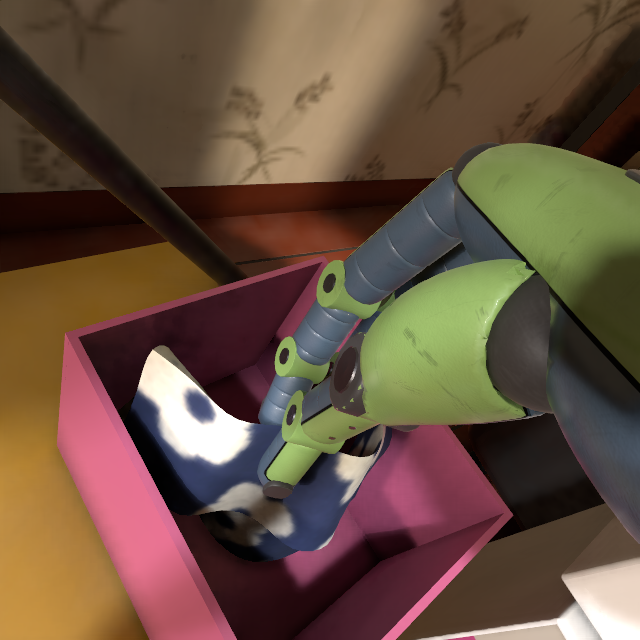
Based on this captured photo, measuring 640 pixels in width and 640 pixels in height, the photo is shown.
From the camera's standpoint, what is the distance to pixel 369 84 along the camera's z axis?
61.5 cm

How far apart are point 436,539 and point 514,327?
201mm

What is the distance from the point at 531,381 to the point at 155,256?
1.003 feet

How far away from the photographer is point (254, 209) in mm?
718

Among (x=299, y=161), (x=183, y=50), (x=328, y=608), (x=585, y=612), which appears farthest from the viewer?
(x=299, y=161)

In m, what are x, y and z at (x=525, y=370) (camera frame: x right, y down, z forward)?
(0.031, 0.008, 0.077)

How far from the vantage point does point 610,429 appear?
0.197 ft

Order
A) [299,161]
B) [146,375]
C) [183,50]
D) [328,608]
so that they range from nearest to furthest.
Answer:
[146,375], [328,608], [183,50], [299,161]

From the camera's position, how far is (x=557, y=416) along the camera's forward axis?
0.071 metres

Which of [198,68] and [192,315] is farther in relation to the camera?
[198,68]

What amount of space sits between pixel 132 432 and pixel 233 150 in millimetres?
480

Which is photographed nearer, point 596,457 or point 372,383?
point 596,457

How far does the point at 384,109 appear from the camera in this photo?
66.6cm

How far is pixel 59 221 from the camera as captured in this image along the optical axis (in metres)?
0.574

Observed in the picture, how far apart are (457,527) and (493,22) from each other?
2.020ft

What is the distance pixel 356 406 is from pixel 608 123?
904mm

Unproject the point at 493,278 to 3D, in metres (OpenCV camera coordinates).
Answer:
(0.028, -0.007, 0.082)

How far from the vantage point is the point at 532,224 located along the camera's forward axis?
0.085 metres

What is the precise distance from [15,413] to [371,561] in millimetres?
203

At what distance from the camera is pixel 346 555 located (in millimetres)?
282

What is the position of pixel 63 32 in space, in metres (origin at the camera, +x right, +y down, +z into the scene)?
(-0.205, -0.230, 0.410)

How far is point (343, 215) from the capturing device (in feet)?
2.666

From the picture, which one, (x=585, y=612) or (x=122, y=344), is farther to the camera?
(x=585, y=612)
